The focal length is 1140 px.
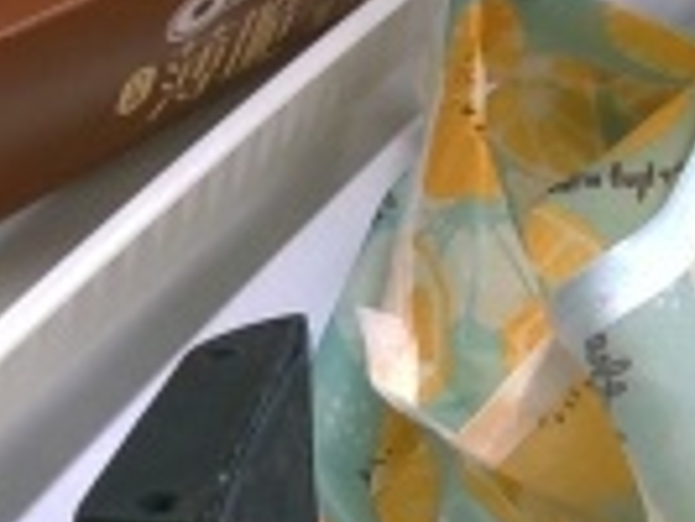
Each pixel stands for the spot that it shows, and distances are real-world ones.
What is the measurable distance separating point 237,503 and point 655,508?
0.064 m

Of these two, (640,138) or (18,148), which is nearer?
(18,148)

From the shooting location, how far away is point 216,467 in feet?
0.259

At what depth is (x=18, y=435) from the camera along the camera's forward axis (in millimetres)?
194

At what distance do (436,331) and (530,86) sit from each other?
0.085m

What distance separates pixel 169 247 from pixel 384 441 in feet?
0.167

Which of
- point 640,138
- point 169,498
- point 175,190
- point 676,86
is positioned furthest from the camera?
point 676,86

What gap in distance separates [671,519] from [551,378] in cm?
3.2

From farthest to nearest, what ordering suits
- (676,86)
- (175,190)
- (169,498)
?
(676,86), (175,190), (169,498)

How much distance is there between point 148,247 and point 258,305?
3.7 centimetres

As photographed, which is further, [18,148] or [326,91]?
[326,91]

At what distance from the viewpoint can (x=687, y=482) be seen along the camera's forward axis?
123mm

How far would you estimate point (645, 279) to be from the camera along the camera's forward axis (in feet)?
0.422

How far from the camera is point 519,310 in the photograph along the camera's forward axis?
18.4cm

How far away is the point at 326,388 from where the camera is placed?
20.9cm

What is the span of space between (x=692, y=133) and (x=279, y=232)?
0.085 metres

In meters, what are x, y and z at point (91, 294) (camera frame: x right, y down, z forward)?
(-0.039, 0.006, 0.183)

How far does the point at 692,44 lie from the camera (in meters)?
0.240

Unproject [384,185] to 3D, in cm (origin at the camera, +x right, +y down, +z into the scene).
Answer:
(0.9, -1.6, 25.2)

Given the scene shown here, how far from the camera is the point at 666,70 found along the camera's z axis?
9.60 inches

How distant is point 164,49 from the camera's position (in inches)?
8.23

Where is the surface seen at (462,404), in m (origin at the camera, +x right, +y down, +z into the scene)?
(0.018, 0.022, 0.173)
